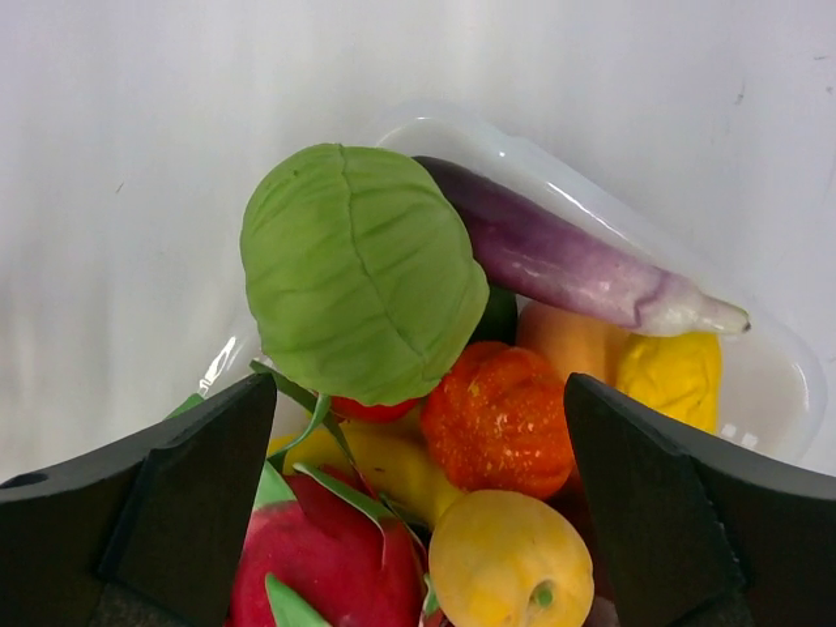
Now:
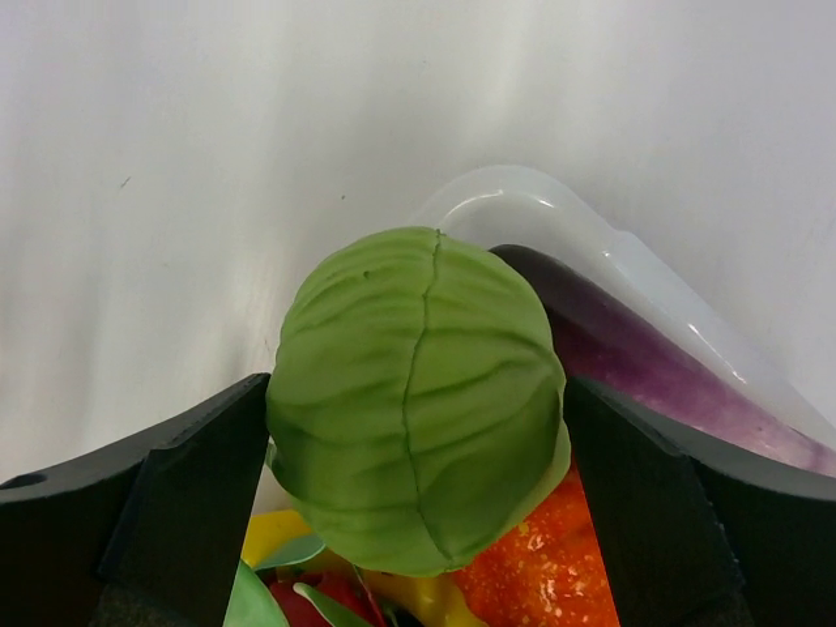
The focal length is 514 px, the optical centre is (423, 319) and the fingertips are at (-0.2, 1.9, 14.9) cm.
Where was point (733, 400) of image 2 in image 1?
[596, 246]
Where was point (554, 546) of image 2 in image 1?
[501, 397]
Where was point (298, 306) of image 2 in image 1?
[251, 213]
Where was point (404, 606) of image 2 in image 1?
[397, 495]
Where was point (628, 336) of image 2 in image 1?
[509, 209]
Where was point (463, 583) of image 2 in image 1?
[440, 457]
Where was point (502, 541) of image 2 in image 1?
[461, 406]
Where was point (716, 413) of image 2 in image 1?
[583, 260]
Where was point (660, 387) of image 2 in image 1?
[538, 245]
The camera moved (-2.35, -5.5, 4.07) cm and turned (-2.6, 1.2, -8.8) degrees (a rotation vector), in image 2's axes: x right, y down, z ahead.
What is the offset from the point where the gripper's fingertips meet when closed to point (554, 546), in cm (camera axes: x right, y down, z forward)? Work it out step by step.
In image 1: (501, 397)
Lens distortion: small
Corrected for the turn = (501, 397) rotated by (2.6, -1.2, 8.8) degrees = (479, 383)
Disparity in y = 383 - 546 = -163 px
Pixels from centre = 383 - 319 = 64 px
Depth = (focal length × move down - pixels from centre × move ahead) / disparity = (514 × (-5.5) - 64 × 4.07) / (-163) = (-2827 - 260.48) / (-163) = -3087.48 / (-163) = 18.9 cm
Right of the camera = (x - centre x) × depth / focal length = (554 - 423) × 18.9 / 514 = 4.8 cm
Down from the camera = (y - centre y) × depth / focal length = (546 - 319) × 18.9 / 514 = 8.3 cm
From the fingertips = (right, down, depth) - fingertips = (4.8, 8.3, 18.9) - (-0.2, 1.9, 14.9) = (5.0, 6.4, 4.0) cm
Would closing now pinch that exact spot? no
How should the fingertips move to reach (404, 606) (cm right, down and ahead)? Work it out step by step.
In image 1: (397, 495)
Lens distortion: small
Corrected for the turn = (397, 495) rotated by (2.6, -1.2, 8.8) degrees = (362, 463)
Disparity in y = 463 - 606 = -143 px
Pixels from centre = 463 - 319 = 144 px
Depth = (focal length × move down - pixels from centre × move ahead) / disparity = (514 × (-5.5) - 144 × 4.07) / (-143) = (-2827 - 586.08) / (-143) = -3413.08 / (-143) = 23.9 cm
Right of the camera ≈ -0.9 cm
Down from the camera ≈ 13.5 cm
From the fingertips = (right, down, depth) - fingertips = (-0.9, 13.5, 23.9) - (-0.2, 1.9, 14.9) = (-0.7, 11.6, 9.0) cm
Would closing now pinch that exact spot? no
